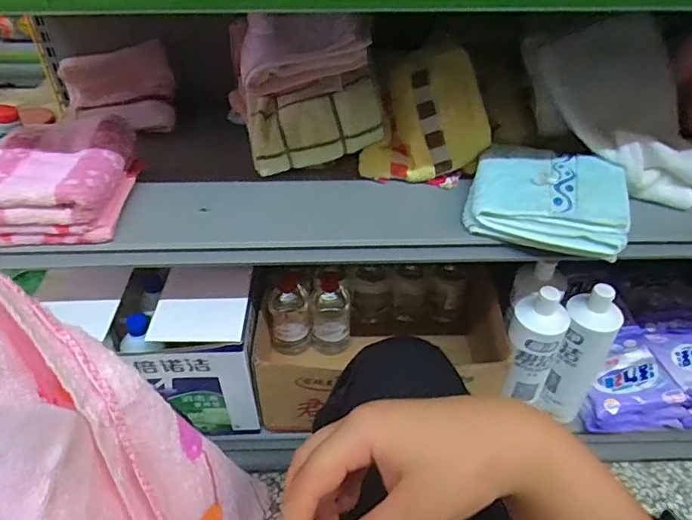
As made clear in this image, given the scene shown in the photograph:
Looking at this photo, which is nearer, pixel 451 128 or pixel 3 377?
pixel 3 377

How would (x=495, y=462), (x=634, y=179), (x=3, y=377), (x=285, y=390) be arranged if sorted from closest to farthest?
1. (x=3, y=377)
2. (x=495, y=462)
3. (x=634, y=179)
4. (x=285, y=390)

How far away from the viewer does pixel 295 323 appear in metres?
0.880

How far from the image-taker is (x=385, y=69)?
0.680 m

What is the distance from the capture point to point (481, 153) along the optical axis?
2.203ft

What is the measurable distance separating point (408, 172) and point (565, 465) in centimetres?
49.5

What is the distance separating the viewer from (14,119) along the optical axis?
30.71 inches

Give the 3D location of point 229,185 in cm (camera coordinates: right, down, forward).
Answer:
(-15.2, -9.7, 65.9)

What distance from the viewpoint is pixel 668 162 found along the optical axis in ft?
2.132

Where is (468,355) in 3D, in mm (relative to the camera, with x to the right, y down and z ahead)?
(229, 179, 948)

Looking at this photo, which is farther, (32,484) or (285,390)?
(285,390)

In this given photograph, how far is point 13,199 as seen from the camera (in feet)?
1.801

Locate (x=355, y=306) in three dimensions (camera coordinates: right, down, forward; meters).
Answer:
(0.019, 0.093, 1.015)

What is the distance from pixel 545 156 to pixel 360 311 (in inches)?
19.32

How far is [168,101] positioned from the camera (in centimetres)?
83.9

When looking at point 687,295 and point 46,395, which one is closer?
point 46,395

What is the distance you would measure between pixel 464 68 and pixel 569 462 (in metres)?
0.501

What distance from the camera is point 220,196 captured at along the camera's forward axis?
0.653 m

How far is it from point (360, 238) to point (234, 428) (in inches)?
15.41

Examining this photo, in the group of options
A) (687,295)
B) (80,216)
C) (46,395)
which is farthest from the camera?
(687,295)

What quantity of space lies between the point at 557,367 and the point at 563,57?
43.7 centimetres

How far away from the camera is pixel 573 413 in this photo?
2.736ft

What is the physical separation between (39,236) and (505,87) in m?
0.650
